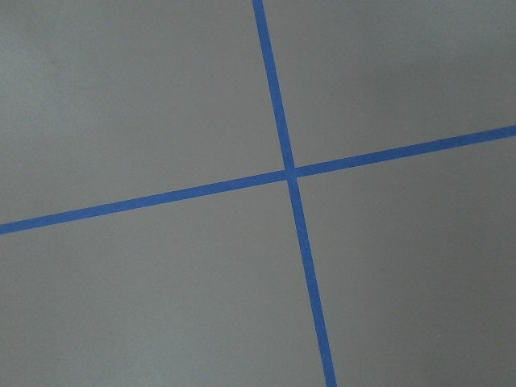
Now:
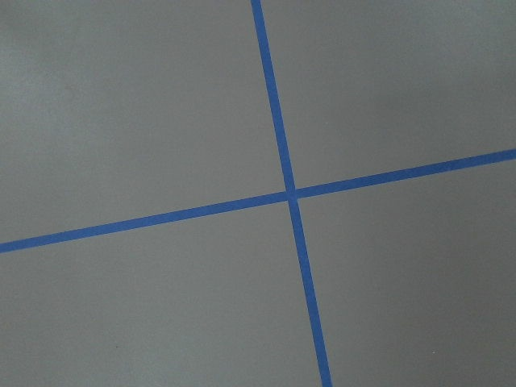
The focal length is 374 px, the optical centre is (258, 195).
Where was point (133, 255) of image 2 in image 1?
[126, 238]
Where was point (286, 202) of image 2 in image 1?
[285, 181]
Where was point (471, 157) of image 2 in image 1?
[478, 133]
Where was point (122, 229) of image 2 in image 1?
[114, 211]
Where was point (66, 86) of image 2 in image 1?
[52, 61]
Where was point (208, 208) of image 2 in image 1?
[203, 188]
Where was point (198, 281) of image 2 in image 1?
[194, 264]
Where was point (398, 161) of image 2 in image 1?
[402, 137]
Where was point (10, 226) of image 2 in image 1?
out of view
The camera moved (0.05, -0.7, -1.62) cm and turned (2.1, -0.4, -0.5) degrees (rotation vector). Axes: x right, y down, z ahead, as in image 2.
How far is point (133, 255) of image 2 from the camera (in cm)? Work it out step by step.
In image 1: (126, 238)
Lens distortion: small
Corrected for the turn = (126, 238) rotated by (-2.1, 0.4, 0.5) degrees = (128, 251)
Parallax in x = 128 - 133 = -5 px, too small to triangulate
Depth ≈ 38.6 cm
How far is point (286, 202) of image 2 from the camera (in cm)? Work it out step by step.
In image 1: (285, 181)
Lens distortion: small
Corrected for the turn = (285, 181) rotated by (-2.1, 0.4, 0.5) degrees = (288, 195)
Parallax in y = 195 - 202 = -7 px, too small to triangulate
Depth ≈ 37.9 cm
